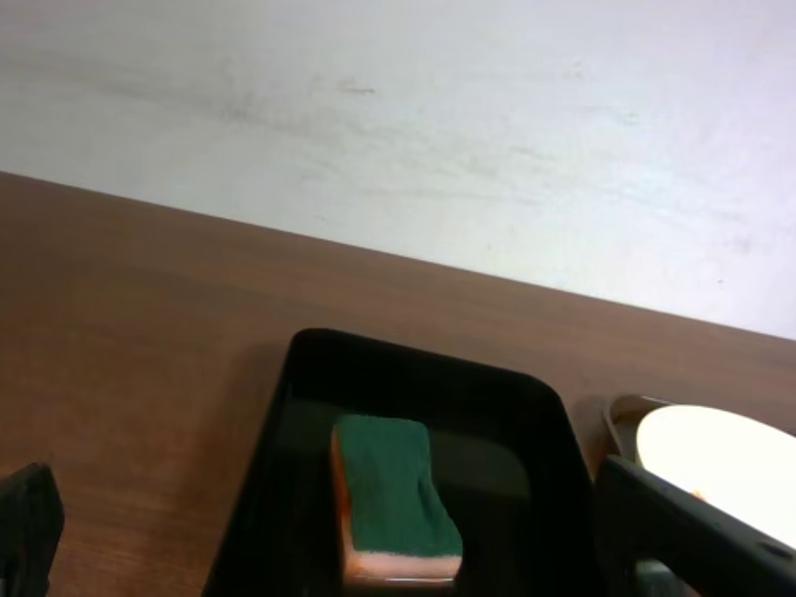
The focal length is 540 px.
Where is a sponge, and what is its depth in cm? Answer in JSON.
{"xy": [400, 538], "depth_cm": 26.1}
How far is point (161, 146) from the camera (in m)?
0.62
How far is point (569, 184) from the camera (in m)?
0.58
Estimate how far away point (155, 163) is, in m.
0.63
